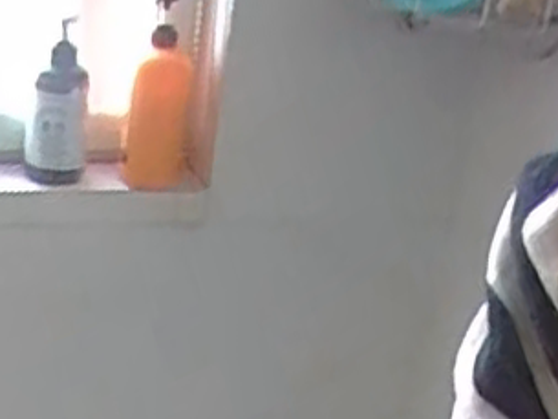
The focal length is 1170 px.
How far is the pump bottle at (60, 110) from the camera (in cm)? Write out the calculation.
Edges: (64, 17), (57, 186)
Actual span ≈ 19.1 cm
Span in pixels = √((64 - 57)² + (186 - 17)²) = 169 px
Distance = focal length × actual span / span in pixels = 1170 × 19.1 / 169 = 132.2 cm
